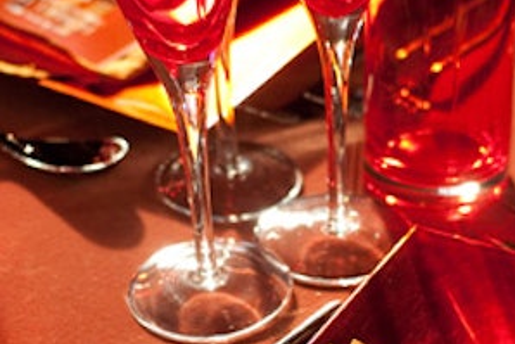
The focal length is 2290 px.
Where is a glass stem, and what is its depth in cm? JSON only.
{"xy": [194, 156], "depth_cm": 89.8}
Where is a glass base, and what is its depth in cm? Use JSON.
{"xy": [204, 299], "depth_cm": 91.6}
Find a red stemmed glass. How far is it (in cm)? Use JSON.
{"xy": [182, 28], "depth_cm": 84.2}
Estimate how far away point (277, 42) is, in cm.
106.3
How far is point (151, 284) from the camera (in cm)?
92.4
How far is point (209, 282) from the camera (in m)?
0.93
